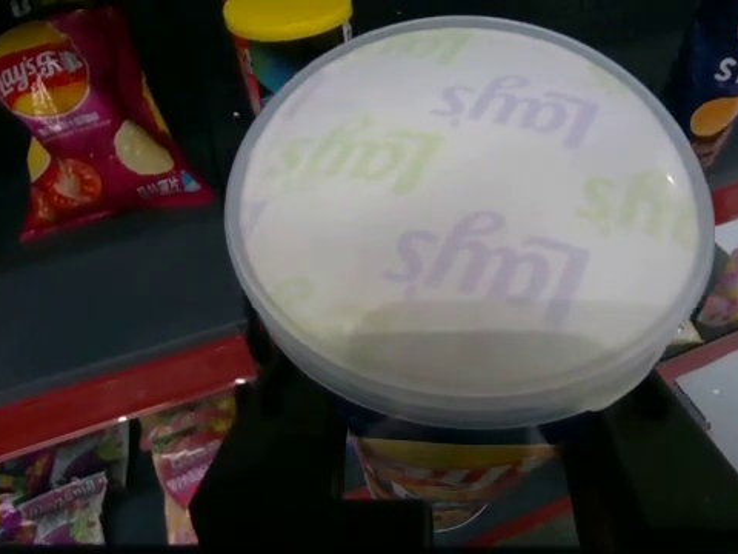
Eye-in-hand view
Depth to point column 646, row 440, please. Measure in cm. Roughly 7.0cm from the viewpoint.
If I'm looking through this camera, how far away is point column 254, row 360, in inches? Somewhere near 15.0in.
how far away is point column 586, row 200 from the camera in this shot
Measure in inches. 2.7in or so.
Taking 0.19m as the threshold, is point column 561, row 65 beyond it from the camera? no
